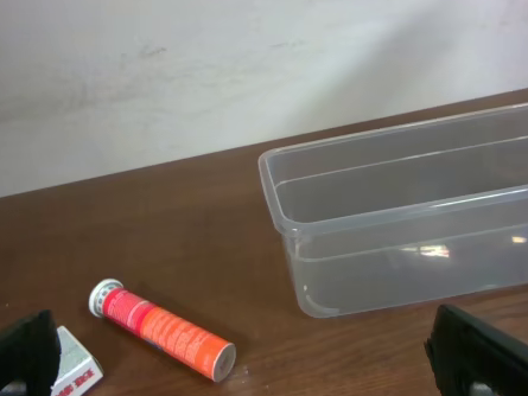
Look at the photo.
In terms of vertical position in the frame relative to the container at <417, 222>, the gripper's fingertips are further down.
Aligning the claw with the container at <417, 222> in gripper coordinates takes 11.2 cm to the right and 5.8 cm down.
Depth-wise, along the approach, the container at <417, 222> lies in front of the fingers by 14.9 cm.
